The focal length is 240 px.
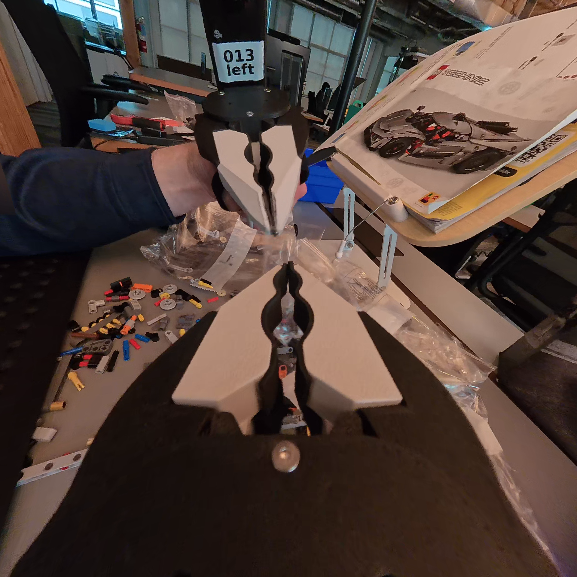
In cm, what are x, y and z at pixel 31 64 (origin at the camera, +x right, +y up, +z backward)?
(-356.6, 311.2, -335.8)

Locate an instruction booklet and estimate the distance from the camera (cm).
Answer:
(453, 131), 29.1 cm

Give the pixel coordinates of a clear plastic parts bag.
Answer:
[215, 249]

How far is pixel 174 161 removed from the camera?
10.80 inches

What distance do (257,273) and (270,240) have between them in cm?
8.2

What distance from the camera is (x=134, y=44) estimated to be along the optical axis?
3.530m

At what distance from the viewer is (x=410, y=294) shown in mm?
463

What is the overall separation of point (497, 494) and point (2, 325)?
36.2cm

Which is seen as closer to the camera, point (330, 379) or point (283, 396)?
point (330, 379)

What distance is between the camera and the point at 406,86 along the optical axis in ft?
1.477

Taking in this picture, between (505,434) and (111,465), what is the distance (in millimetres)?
394

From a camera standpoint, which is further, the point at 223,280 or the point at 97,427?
the point at 223,280

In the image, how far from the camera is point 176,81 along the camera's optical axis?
1.660 metres

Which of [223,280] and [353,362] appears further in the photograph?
[223,280]

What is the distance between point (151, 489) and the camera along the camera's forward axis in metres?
0.045

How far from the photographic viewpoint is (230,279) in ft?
1.250

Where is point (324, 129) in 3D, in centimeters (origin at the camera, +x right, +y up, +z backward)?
(40.6, 179.9, -273.7)

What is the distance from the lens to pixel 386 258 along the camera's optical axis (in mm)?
375

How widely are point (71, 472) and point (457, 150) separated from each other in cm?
46.8
